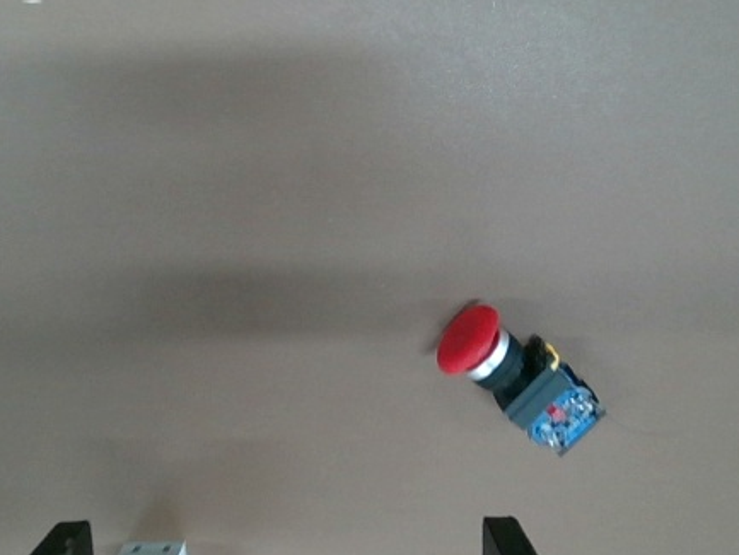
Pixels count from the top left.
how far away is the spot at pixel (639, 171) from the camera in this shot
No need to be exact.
31 cm
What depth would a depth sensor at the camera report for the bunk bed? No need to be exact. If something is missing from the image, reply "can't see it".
can't see it
